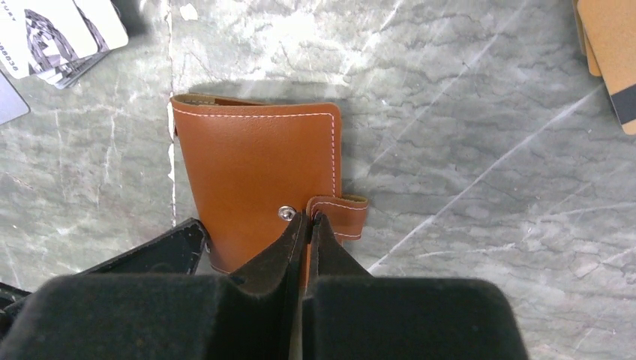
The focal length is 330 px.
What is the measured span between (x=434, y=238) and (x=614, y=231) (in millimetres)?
76

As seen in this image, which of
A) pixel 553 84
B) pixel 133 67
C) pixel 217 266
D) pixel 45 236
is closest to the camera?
pixel 553 84

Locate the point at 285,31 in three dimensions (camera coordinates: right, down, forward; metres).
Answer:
(-0.015, -0.058, 0.127)

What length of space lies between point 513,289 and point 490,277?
0.014m

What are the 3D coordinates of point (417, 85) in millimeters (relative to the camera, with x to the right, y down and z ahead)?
(37, -36, 128)

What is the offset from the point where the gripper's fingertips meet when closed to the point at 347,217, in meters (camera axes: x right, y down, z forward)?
(0.017, -0.001, 0.002)

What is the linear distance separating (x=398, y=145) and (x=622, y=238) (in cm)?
10.8

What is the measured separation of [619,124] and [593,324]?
0.115 meters

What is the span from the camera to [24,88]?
0.547 feet

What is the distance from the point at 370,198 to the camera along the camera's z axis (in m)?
0.159

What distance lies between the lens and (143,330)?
30 millimetres

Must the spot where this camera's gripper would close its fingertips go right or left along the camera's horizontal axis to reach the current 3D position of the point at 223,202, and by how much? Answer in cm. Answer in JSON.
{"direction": "left", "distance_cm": 4.3}

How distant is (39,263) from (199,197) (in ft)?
0.616

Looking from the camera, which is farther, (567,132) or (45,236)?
(45,236)

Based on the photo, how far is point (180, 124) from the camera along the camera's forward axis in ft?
0.458

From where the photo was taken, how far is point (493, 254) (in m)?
0.161

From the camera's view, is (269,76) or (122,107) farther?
(122,107)

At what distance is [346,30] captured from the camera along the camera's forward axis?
12.3cm

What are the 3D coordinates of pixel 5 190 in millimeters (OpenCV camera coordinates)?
(-209, 8, 212)

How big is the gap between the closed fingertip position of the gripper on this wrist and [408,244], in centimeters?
5.5

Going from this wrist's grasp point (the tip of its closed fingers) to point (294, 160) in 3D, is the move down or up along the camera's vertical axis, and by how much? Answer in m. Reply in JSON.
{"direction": "up", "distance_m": 0.026}

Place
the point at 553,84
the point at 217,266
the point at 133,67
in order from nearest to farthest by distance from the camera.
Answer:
the point at 553,84 → the point at 133,67 → the point at 217,266

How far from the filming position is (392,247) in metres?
0.172

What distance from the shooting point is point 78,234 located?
220 millimetres

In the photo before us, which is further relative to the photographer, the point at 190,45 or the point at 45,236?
the point at 45,236

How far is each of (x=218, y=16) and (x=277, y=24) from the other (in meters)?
0.025

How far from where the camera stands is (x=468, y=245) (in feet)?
0.529
